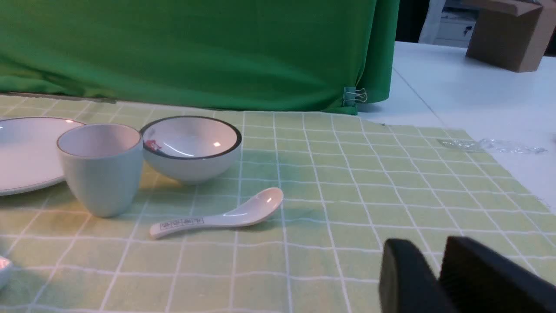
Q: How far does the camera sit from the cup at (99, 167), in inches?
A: The depth is 12.8 inches.
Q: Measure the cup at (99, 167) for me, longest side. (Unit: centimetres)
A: My estimate is 8.7 centimetres.
